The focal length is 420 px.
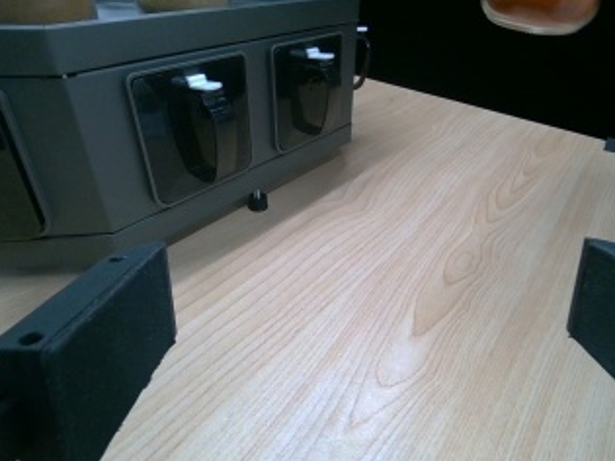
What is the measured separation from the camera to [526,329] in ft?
0.843

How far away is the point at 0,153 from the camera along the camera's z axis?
222 millimetres

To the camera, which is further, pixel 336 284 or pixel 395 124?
pixel 395 124

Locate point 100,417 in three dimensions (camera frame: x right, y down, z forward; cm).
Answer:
(-3.3, 3.0, 6.8)

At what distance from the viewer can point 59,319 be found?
63mm

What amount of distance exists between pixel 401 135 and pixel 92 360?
0.493 m

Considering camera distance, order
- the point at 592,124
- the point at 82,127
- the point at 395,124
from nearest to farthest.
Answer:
the point at 82,127, the point at 395,124, the point at 592,124

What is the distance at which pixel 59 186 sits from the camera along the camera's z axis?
24.3cm

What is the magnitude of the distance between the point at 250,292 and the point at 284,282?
0.024m

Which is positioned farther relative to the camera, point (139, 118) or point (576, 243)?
point (576, 243)

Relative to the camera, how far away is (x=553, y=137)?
53.8 centimetres

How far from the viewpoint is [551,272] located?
30.5 centimetres

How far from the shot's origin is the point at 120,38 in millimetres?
224

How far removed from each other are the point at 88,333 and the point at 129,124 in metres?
0.207

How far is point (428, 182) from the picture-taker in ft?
1.360

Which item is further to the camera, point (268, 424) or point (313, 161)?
point (313, 161)

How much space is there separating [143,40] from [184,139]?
0.206 ft

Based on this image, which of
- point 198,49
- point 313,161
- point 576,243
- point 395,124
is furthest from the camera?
point 395,124

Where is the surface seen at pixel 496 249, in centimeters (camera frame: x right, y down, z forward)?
(14.9, 1.5, 32.7)

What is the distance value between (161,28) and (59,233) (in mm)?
136

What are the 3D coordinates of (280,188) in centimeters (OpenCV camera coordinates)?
(-2.5, -3.8, 39.0)

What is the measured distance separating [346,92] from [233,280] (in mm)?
217

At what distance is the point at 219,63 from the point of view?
275 millimetres
